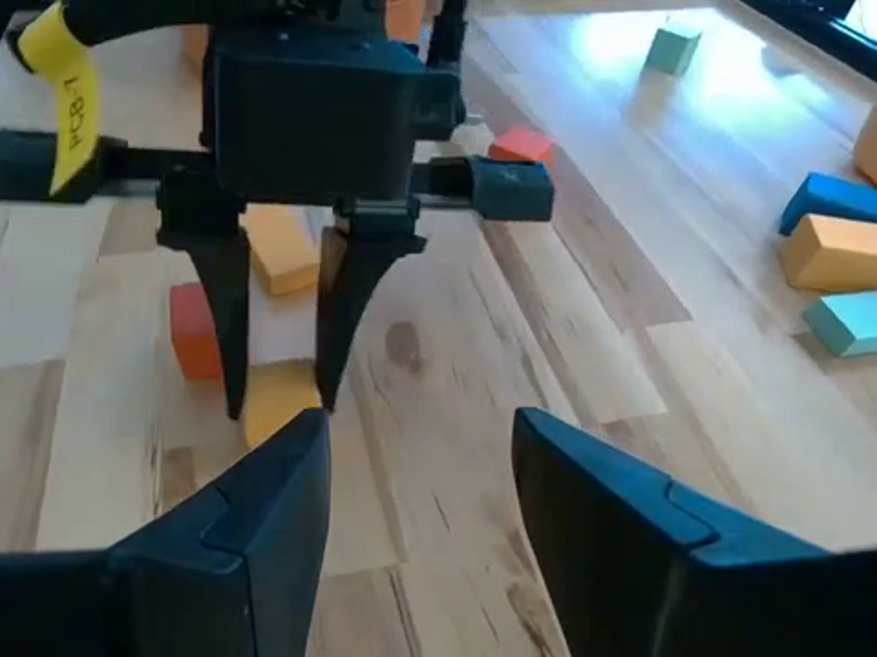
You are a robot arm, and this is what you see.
Prompt: Moving the orange long block at (843, 254) the least distance sideways to touch a side border, which border, right or left, would it touch?
Response: right

Prompt: Numbering the items starting from the image's left edge, which gets number 1, the red-orange block at (192, 327) or the orange long block at (843, 254)?
Response: the red-orange block

